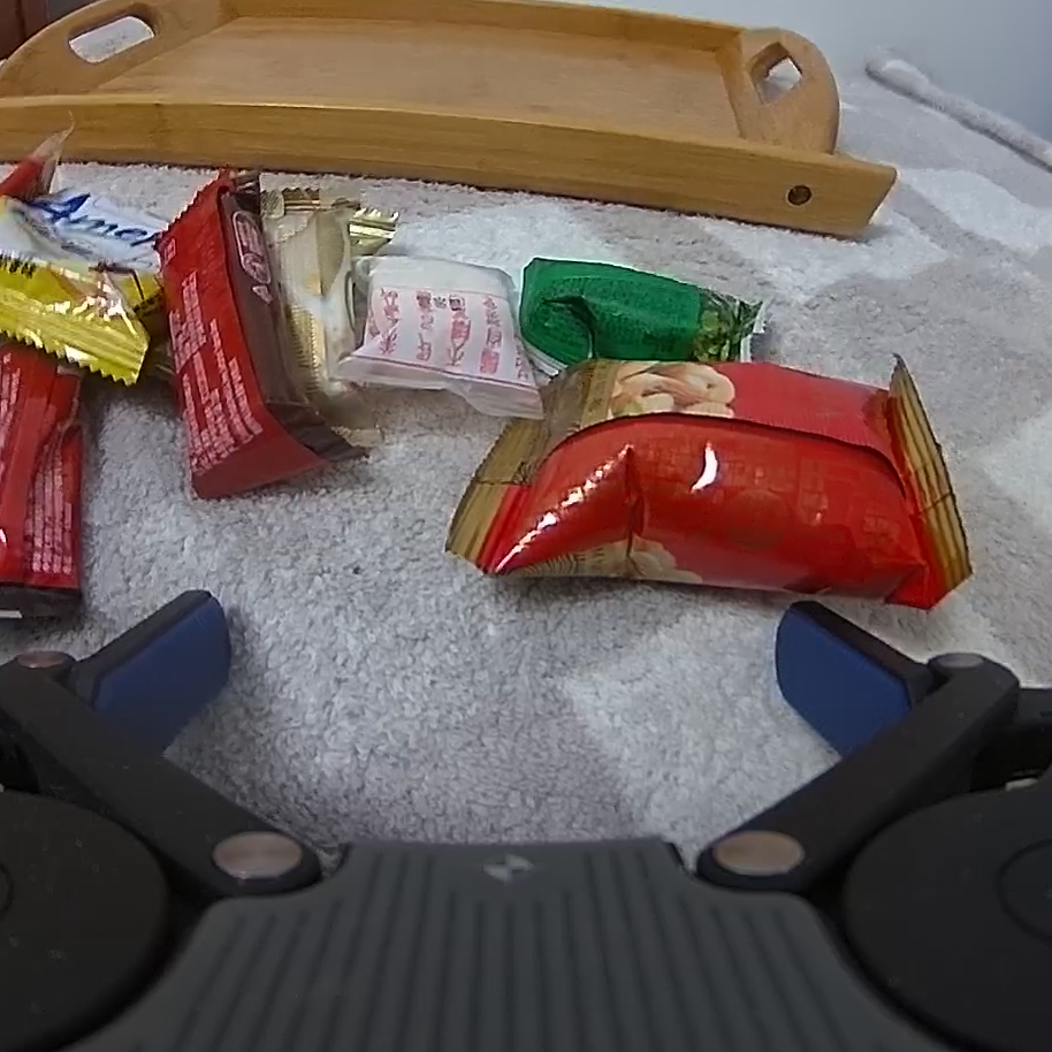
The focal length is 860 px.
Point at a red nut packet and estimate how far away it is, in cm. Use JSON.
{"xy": [0, 549], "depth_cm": 14.4}
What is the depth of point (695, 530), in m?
0.144
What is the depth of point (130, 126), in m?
0.285
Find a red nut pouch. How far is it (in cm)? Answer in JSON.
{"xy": [736, 475], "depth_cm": 14.2}
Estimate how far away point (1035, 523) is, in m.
0.177
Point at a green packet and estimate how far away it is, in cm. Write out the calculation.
Pixel: (581, 310)
Opposite edges: (521, 311), (758, 330)
Size in the image = √((758 - 521)² + (330 - 311)²) = 238 px
Physical size ≈ 5.7 cm
Distance from the camera = focal length × physical size / size in the image = 860 × 5.7 / 238 = 20.6 cm
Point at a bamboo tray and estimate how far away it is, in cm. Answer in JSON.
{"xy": [294, 107], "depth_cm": 27.3}
